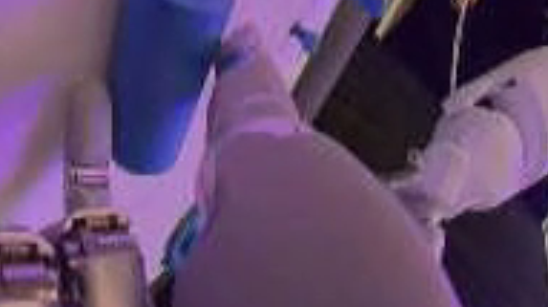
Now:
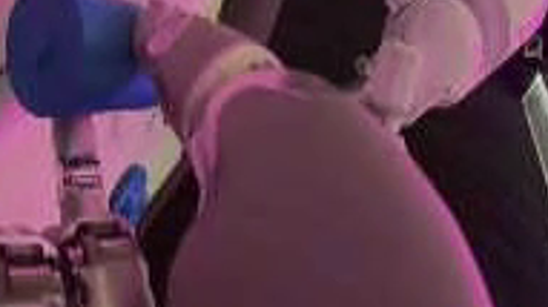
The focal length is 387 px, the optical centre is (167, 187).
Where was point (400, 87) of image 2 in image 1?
[448, 184]
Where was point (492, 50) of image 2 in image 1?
[529, 167]
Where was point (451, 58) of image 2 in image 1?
[494, 167]
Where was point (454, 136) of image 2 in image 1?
[474, 247]
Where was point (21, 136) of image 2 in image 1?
hidden
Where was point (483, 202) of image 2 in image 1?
out of view
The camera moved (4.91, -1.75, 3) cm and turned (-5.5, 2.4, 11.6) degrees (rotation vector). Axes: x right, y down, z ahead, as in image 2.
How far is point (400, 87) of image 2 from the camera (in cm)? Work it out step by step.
Same point in image 1: (448, 184)
Lens distortion: too large to triangulate
Depth ≈ 28.8 cm
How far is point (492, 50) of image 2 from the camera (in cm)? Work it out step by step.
Same point in image 1: (529, 167)
Lens distortion: too large to triangulate
Depth ≈ 28.3 cm
